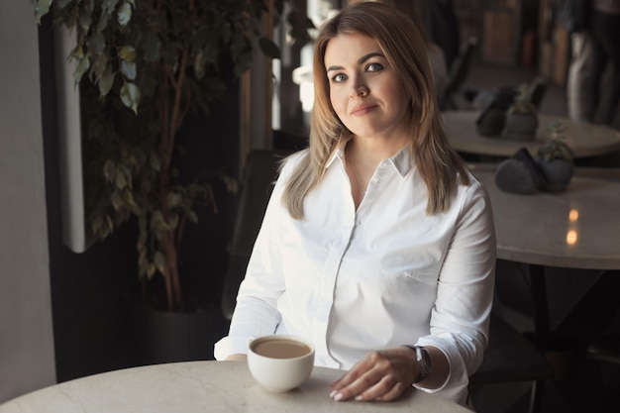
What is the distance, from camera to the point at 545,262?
2172 mm

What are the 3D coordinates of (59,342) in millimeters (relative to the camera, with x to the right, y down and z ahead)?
(-776, 421, 2816)

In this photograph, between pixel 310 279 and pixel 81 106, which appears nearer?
pixel 310 279

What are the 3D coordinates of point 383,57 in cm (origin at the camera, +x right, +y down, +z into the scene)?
(14, -28, 172)

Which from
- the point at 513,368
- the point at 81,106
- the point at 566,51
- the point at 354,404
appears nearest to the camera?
the point at 354,404

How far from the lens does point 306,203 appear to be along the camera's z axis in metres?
1.84

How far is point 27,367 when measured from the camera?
8.61 feet

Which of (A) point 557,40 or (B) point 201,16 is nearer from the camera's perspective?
(B) point 201,16

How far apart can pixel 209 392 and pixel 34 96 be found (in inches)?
54.1

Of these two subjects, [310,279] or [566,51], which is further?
[566,51]

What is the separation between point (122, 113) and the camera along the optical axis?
3023 mm

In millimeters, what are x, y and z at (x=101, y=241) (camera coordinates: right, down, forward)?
(-708, 118, 3082)

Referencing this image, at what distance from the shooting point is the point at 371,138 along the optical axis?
5.99ft

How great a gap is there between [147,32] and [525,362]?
135cm

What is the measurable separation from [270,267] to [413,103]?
44cm

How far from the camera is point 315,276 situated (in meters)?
1.75

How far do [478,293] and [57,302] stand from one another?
1.52 m

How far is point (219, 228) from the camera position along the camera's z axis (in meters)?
3.61

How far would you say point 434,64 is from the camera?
16.6ft

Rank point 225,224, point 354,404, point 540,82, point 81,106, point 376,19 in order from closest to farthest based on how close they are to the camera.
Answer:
point 354,404 < point 376,19 < point 81,106 < point 225,224 < point 540,82

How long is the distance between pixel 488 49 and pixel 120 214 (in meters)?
10.8

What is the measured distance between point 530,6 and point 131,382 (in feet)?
39.4

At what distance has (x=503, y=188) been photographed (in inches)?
109
